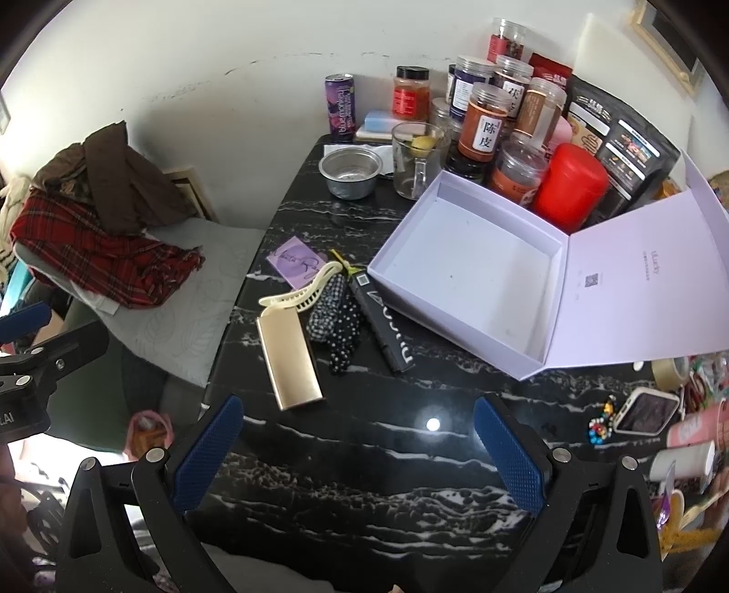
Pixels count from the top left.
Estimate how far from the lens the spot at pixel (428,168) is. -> The spot at pixel (428,168) is at a depth of 35 cm.
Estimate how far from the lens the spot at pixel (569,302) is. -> The spot at pixel (569,302) is at a depth of 26 cm.
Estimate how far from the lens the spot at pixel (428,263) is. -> The spot at pixel (428,263) is at a depth of 36 cm.
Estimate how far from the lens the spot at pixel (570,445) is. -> The spot at pixel (570,445) is at a depth of 25 cm.
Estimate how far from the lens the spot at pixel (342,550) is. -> The spot at pixel (342,550) is at a depth of 22 cm.
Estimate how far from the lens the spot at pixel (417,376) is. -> The spot at pixel (417,376) is at a depth of 31 cm.
